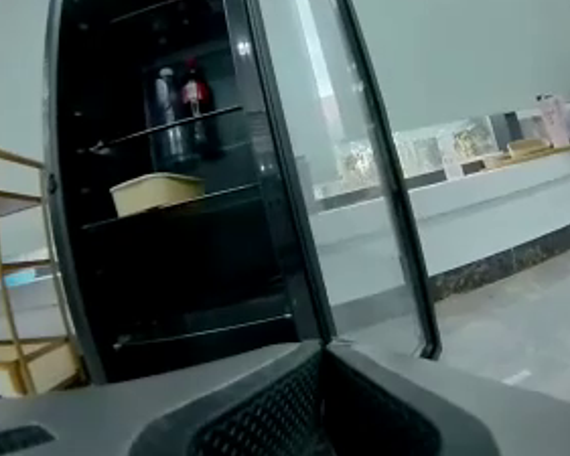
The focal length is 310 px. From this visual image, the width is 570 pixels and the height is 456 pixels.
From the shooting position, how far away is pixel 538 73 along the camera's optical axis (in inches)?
42.77

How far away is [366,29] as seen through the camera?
1087 mm

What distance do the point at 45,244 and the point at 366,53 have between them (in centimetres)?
125.8

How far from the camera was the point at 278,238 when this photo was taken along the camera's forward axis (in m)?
0.361

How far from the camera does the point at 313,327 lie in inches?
14.14

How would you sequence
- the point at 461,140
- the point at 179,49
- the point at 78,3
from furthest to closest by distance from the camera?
the point at 461,140 → the point at 179,49 → the point at 78,3

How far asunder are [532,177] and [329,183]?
3.070 feet

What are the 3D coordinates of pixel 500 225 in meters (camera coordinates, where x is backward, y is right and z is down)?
(-0.912, 0.742, 0.011)

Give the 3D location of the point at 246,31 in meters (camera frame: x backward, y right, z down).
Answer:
(-0.348, -0.056, -0.251)

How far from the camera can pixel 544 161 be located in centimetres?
88.6

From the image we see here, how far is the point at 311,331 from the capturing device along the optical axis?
36.0 centimetres

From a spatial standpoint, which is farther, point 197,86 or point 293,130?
point 197,86

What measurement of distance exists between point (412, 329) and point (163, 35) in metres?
0.895

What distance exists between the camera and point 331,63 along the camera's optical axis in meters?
0.552

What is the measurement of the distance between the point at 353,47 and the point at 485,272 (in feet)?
2.788

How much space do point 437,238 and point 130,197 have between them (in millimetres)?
869

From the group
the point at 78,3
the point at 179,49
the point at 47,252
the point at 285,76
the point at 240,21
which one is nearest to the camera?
the point at 240,21

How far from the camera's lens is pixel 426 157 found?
1.146 metres

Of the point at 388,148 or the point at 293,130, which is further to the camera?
the point at 388,148

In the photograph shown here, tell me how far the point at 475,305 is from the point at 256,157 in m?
0.842

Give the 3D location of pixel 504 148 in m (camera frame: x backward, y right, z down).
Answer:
(-1.126, 0.975, -0.335)

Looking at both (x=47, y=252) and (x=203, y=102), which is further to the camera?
(x=47, y=252)

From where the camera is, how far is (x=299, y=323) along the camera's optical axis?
1.200 feet
